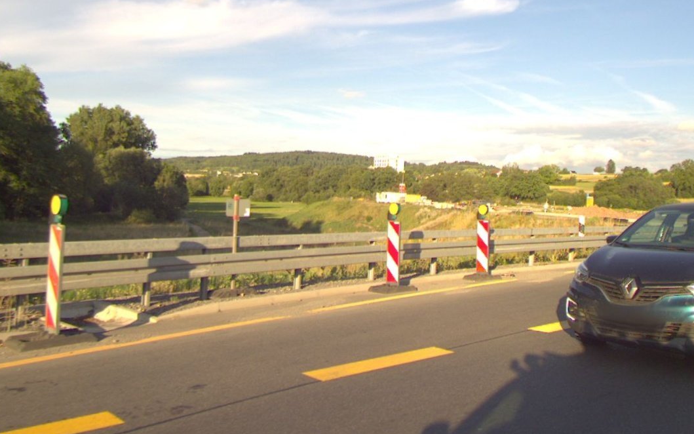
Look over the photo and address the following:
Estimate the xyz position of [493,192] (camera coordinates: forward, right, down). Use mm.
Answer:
(13298, 2959, -479)

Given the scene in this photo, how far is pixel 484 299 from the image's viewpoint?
10.2 m

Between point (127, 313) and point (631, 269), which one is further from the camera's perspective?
point (127, 313)

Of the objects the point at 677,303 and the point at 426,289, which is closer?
the point at 677,303

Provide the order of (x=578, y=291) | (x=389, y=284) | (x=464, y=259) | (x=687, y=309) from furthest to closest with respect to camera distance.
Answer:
(x=464, y=259) > (x=389, y=284) > (x=578, y=291) > (x=687, y=309)

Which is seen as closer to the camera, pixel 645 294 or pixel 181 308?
pixel 645 294

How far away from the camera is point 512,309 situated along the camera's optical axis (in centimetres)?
928

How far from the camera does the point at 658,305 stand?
616 cm

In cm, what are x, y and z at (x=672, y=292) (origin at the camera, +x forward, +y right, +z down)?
(612, 300, 66)

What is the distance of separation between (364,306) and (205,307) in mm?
2242

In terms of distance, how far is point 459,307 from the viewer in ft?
30.8

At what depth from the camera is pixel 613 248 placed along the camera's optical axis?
708 centimetres

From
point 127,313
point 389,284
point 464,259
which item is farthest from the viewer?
point 464,259

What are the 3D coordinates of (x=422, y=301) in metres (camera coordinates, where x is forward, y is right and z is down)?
(9.91, 1.14, 1.24)

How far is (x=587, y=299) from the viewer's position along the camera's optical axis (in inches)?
267

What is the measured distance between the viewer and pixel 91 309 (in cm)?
884

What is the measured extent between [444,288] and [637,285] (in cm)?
539

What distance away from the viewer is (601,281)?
6659 mm

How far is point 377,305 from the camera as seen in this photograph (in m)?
9.45

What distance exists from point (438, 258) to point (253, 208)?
7.21 metres

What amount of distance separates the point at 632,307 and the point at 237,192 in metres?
5.68

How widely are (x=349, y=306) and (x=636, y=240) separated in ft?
12.7

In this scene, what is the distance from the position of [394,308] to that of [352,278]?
11.6 feet
